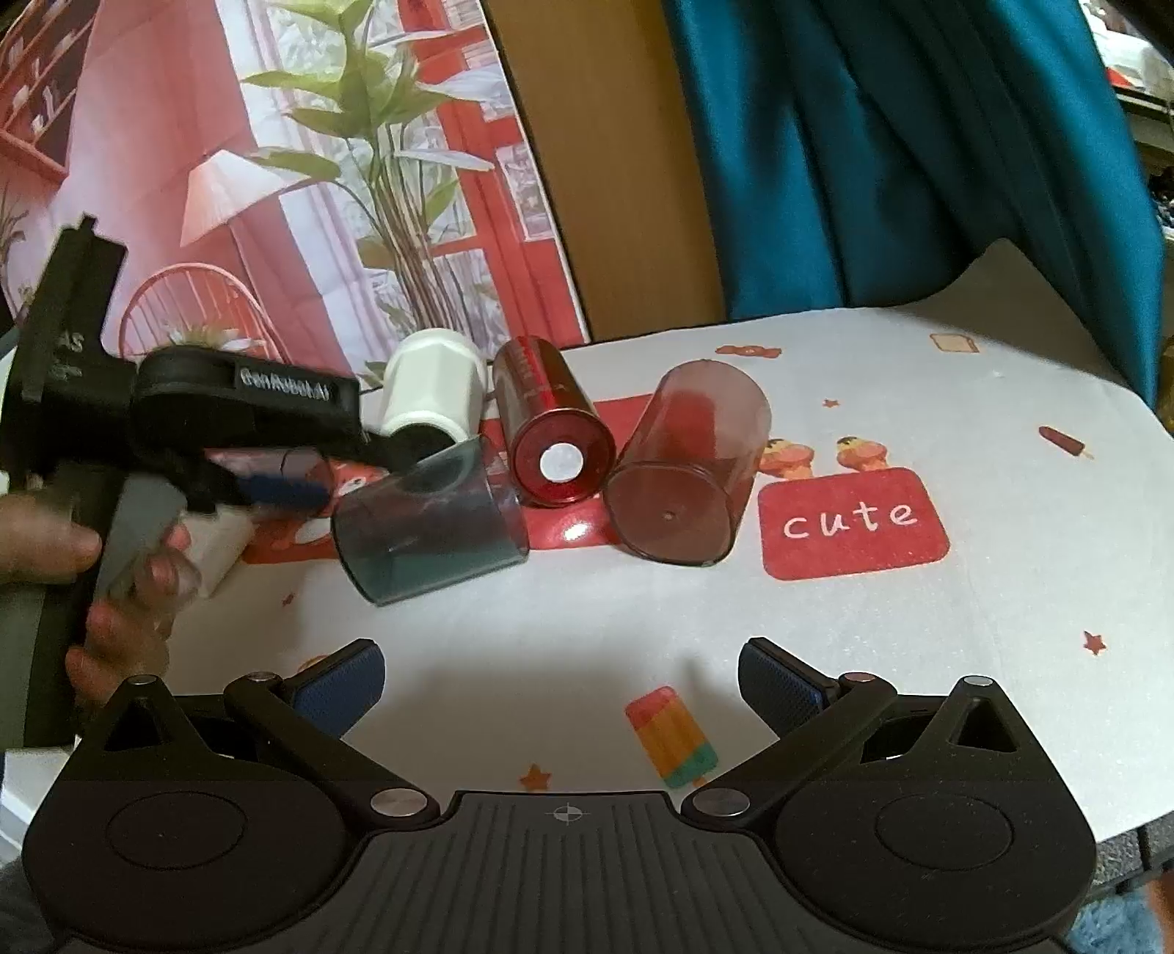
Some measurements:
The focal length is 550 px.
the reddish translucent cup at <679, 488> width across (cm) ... 6.1
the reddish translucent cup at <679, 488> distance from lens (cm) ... 23.2
